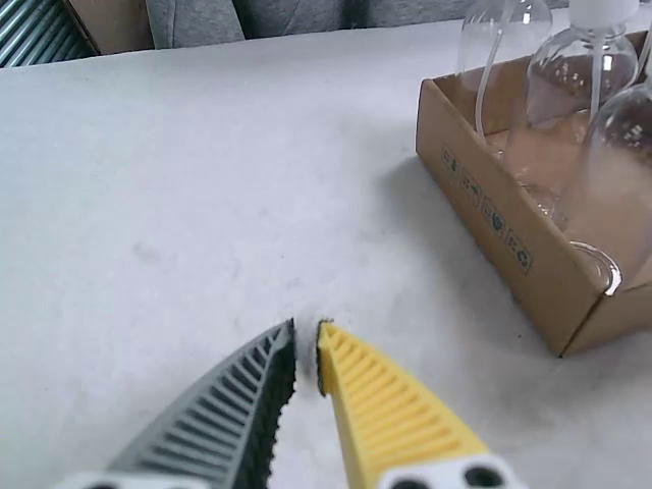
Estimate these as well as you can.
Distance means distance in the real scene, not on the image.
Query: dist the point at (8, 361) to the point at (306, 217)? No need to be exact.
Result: Approx. 0.16 m.
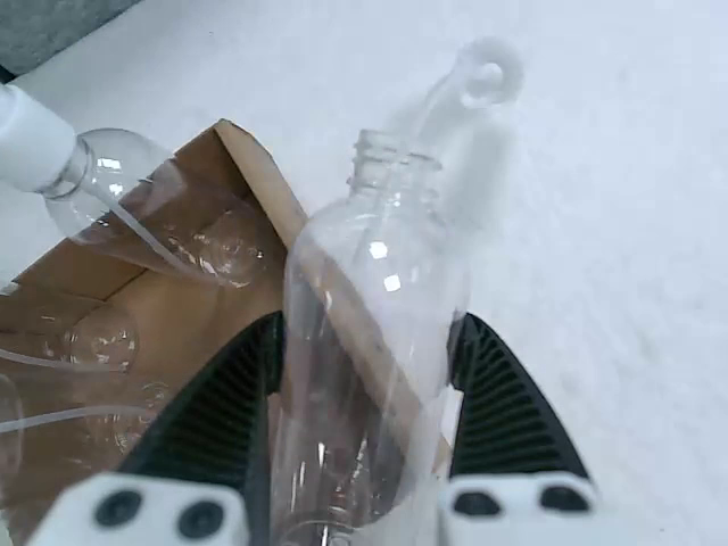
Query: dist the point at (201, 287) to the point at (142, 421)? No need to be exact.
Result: Approx. 0.07 m.
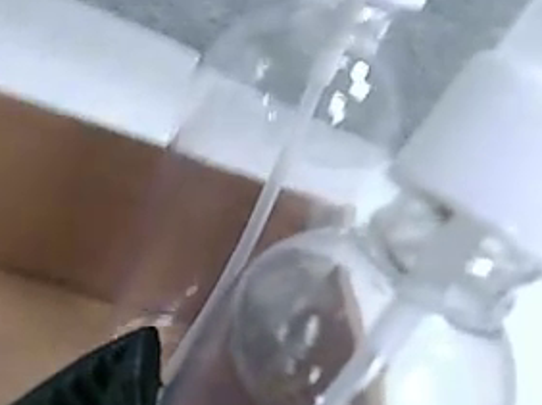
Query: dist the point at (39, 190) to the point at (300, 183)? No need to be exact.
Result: Approx. 0.08 m.
